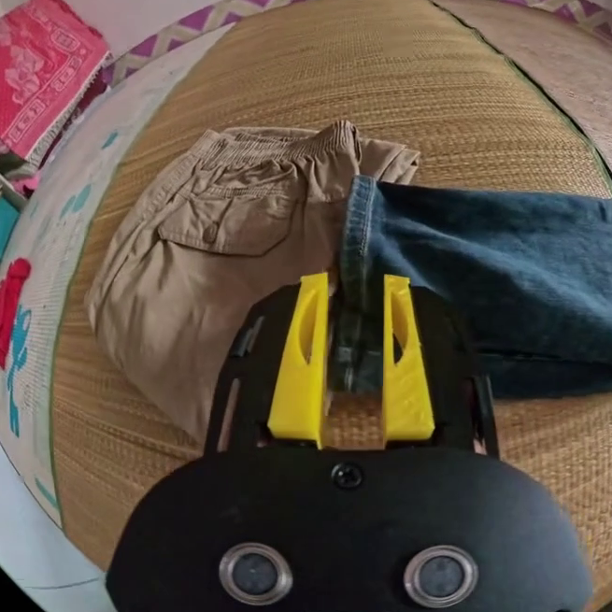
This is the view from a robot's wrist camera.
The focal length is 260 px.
How far away from the viewer does pixel (390, 38) sit?
Options: 28.8 inches | 12.7 inches | 19.1 inches
=> 19.1 inches
How far away from the viewer does pixel (300, 177) sit?
Options: 12.0 inches | 6.2 inches
=> 12.0 inches
How far away from the viewer does pixel (193, 199) sit?
Options: 13.3 inches | 22.2 inches
=> 13.3 inches
